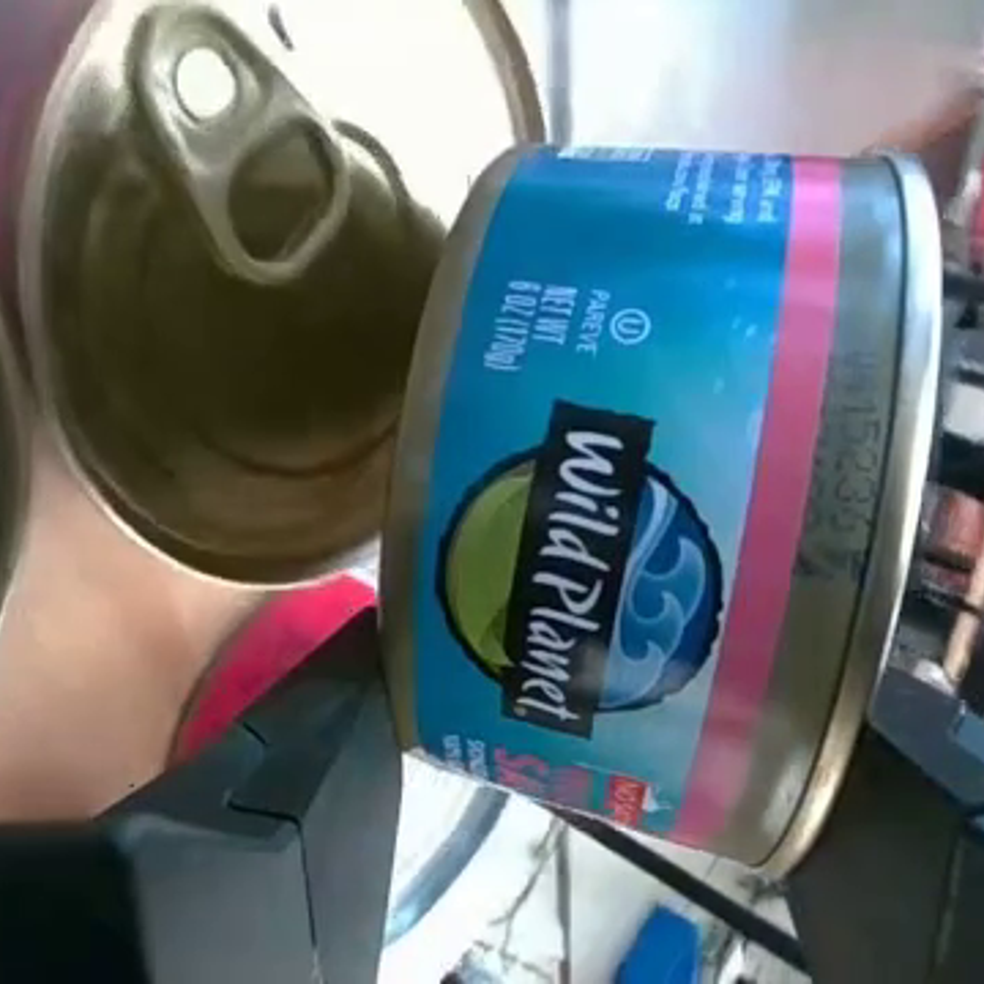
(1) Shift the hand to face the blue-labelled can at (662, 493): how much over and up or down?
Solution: 0.4 cm to the right, then 2.9 cm up
